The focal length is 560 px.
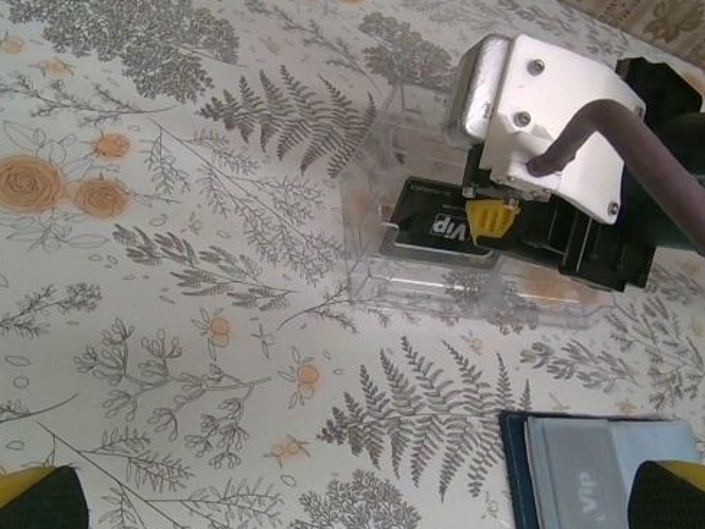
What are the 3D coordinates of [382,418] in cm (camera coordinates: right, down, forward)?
(1.8, 9.2, 33.2)

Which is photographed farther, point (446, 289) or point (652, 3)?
point (652, 3)

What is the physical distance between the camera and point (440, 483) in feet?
1.070

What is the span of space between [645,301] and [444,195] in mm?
241

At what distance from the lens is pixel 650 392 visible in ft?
1.396

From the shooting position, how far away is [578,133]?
0.178 m

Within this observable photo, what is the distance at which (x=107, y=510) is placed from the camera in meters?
0.257

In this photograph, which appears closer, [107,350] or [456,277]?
[107,350]

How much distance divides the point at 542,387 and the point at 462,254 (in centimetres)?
11.2

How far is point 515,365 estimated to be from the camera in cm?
38.8

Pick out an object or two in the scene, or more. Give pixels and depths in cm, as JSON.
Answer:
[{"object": "grey card", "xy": [594, 509], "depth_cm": 34.5}]

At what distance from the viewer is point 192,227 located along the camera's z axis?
1.127 feet

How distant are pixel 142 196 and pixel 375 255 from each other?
0.490 feet

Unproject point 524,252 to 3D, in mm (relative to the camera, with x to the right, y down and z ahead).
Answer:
(84, -5, 276)

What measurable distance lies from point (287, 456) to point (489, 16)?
1.608 ft

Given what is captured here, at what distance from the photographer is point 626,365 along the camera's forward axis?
0.429 m

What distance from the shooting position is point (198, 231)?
1.126 ft

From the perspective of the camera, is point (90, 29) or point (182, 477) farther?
point (90, 29)
